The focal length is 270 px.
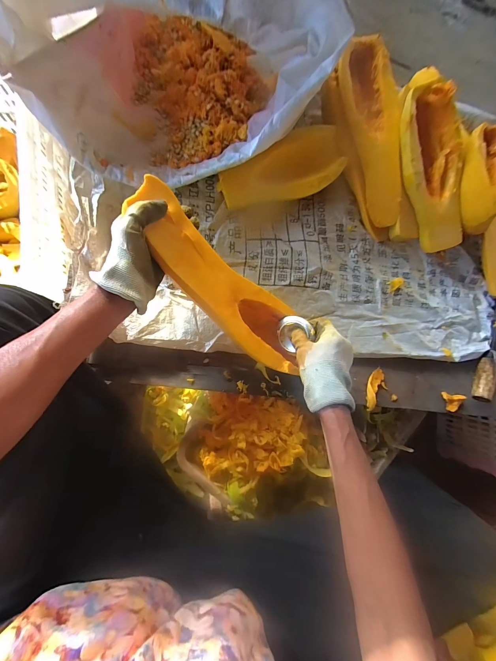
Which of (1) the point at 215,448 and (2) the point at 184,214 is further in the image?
(1) the point at 215,448

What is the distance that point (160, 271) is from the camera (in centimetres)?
34.9

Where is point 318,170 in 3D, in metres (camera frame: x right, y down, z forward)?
(0.118, -0.265, 0.447)

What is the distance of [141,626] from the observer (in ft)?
0.72

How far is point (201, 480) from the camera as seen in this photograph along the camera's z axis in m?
0.49

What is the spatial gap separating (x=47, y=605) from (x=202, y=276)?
329 millimetres

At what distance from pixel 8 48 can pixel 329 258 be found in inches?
19.47

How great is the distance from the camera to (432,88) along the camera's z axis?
1.313 ft

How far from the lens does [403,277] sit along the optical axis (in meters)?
0.52

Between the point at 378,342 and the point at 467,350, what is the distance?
17.9 cm

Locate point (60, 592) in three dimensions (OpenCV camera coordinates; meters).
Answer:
(-0.150, 0.210, 0.215)

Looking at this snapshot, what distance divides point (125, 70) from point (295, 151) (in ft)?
0.94

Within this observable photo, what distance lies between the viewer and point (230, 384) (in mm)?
452

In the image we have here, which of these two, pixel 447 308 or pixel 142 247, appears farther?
pixel 447 308

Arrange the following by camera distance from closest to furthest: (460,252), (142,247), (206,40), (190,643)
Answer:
(190,643)
(142,247)
(206,40)
(460,252)

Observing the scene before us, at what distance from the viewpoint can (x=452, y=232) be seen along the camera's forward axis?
1.577 ft

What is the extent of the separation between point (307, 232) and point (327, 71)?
0.21m

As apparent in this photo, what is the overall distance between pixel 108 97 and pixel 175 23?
194 mm

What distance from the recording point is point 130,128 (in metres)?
0.42

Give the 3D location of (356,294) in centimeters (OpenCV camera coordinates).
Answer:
(19.9, -6.6, 49.5)

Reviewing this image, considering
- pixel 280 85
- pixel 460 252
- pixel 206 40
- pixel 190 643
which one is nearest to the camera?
pixel 190 643

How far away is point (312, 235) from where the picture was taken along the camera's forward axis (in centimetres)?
48.2

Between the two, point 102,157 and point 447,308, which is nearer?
point 102,157
